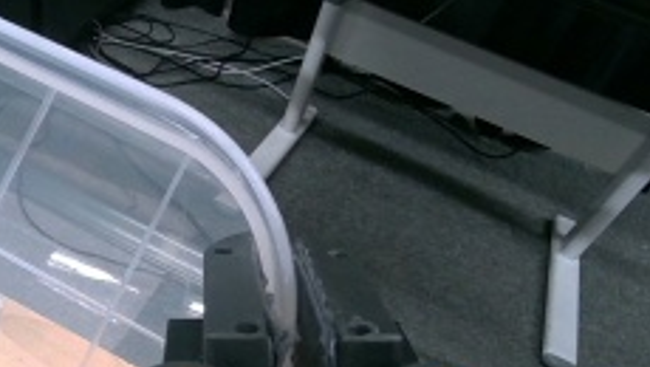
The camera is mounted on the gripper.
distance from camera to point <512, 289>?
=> 1.48 metres
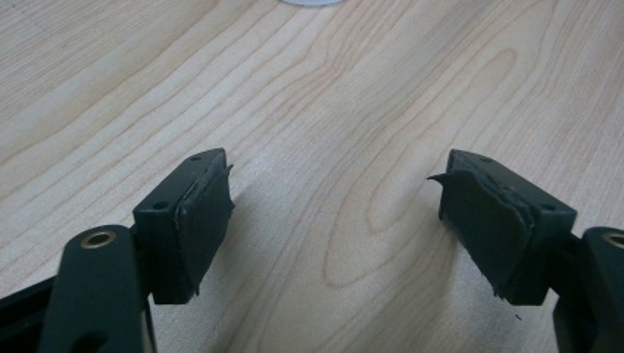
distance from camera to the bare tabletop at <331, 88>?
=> 0.13 metres
